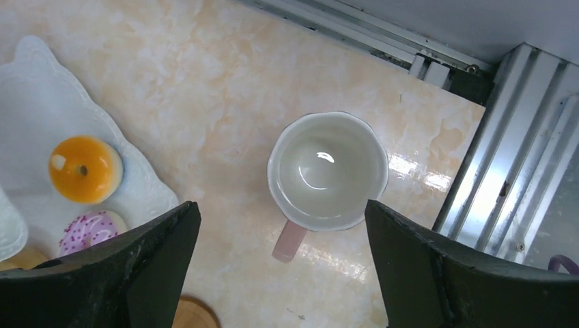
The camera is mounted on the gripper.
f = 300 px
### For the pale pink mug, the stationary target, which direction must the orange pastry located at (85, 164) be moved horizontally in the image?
right

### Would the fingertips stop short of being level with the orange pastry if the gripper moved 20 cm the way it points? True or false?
False

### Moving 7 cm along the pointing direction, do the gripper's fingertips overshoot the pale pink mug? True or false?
False

